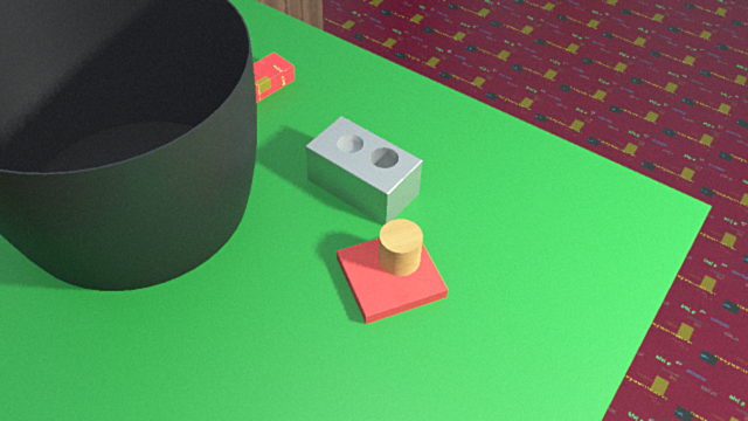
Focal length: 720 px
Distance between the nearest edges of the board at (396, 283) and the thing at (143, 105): 9 cm
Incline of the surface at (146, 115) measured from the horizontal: 75 deg
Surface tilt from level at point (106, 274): 78 deg
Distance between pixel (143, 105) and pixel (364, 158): 25 cm
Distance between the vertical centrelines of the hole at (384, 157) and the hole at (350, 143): 4 cm
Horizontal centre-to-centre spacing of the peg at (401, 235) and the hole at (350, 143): 12 cm
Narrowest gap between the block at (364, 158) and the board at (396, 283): 2 cm
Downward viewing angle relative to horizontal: 50 deg
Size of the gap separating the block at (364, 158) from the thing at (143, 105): 5 cm
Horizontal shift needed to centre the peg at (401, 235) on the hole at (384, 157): 9 cm
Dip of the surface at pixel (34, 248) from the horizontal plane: 82 deg
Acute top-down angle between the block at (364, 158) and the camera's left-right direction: 37 deg
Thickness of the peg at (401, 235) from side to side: 4 cm
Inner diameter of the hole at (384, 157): 3 cm
